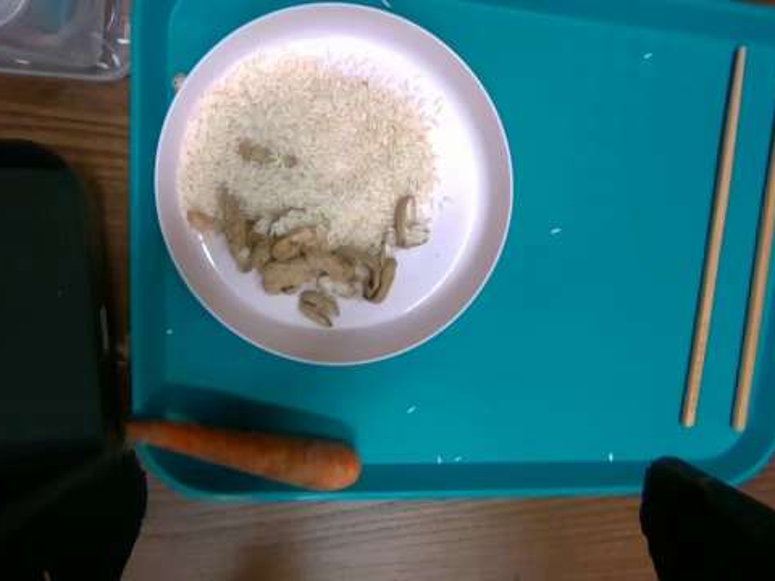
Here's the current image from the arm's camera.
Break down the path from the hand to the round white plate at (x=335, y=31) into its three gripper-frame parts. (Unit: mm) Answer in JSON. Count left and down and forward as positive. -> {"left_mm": 31, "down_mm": -74, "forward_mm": 227}
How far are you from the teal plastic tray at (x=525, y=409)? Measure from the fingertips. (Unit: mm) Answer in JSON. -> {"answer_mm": 253}
